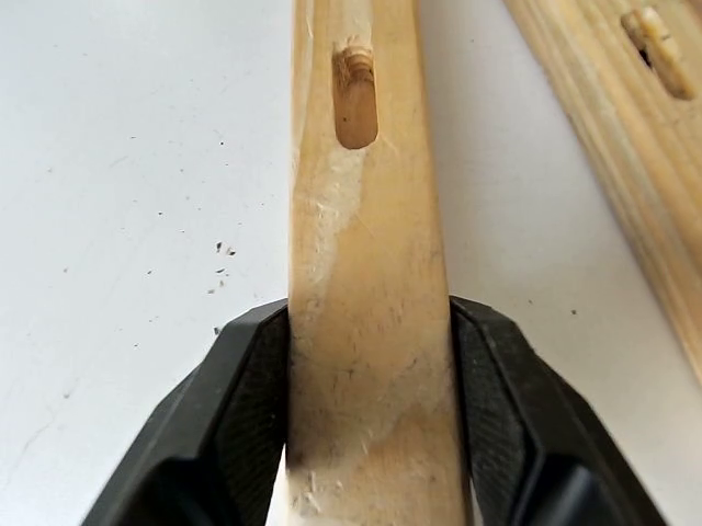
Question: Give the pixel coordinates of a slotted wooden leg.
Answer: (x=364, y=242)

Question: Compute the depth of pixel (x=280, y=378) in camera coordinates. Use centimeters. Tell me briefly.
Answer: Around 7.7 cm.

